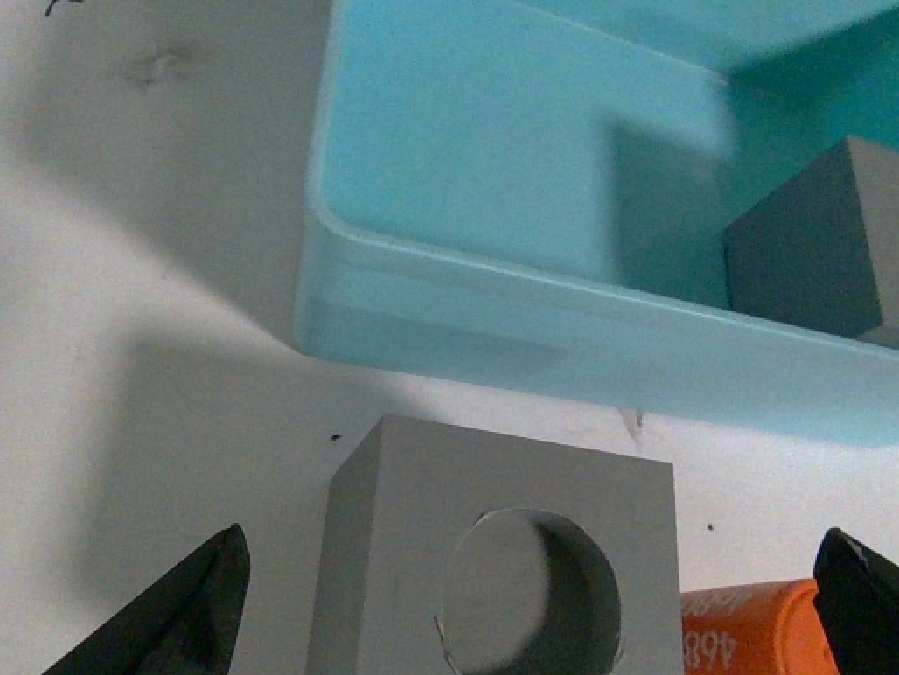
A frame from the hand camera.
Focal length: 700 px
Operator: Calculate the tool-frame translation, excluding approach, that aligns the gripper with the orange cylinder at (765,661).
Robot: Right: 8.1 cm, down: 9.8 cm.
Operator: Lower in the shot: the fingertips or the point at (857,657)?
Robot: The point at (857,657).
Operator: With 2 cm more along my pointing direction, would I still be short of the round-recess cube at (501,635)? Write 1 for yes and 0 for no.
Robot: 1
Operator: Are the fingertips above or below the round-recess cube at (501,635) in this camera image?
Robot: Above.
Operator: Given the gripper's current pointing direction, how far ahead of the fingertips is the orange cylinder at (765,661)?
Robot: Roughly 5.6 cm.
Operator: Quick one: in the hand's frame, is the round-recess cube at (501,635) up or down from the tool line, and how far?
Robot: Down: 7.6 cm.
